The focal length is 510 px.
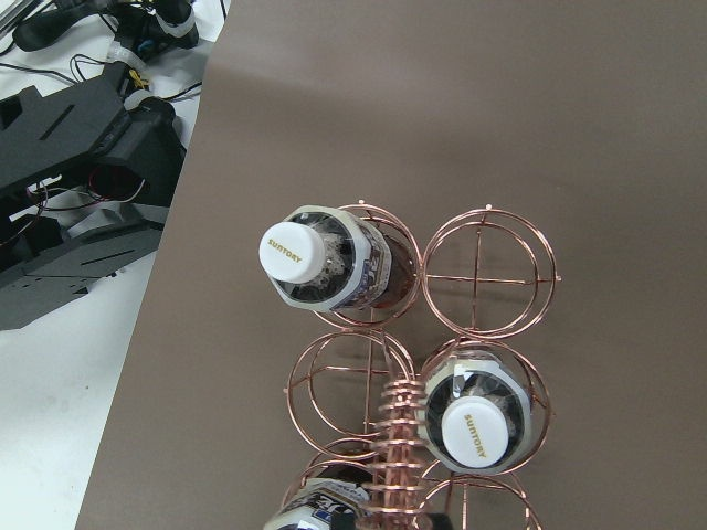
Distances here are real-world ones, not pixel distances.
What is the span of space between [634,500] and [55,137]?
0.619m

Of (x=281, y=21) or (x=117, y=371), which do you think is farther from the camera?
(x=117, y=371)

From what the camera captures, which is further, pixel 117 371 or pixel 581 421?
pixel 117 371

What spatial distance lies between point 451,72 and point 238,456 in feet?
1.352

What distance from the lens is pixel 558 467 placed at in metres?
0.454

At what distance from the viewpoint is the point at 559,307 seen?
1.503 ft

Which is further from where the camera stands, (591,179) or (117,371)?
(117,371)

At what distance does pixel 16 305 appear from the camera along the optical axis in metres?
0.534

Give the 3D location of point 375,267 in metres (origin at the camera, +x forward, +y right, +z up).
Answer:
(0.319, 0.013, 0.000)

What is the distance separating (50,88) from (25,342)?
31.3cm

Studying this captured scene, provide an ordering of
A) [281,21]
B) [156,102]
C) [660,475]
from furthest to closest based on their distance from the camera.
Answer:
[156,102] > [281,21] > [660,475]

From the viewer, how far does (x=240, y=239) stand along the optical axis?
1.618 feet

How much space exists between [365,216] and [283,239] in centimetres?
22.2

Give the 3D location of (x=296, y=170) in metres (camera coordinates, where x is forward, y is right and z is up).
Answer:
(0.489, -0.055, 0.093)

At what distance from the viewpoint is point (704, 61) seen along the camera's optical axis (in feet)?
1.477

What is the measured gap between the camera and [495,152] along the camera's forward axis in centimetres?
46.9

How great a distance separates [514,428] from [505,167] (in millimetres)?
272

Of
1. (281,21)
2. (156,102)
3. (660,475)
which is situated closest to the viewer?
(660,475)

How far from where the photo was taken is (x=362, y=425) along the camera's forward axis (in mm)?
475

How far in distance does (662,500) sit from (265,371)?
1.210 feet

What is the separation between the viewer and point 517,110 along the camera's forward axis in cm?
46.8

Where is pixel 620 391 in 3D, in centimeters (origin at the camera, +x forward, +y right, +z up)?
(45.0, 23.4, -10.8)

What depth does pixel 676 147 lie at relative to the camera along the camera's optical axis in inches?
17.75
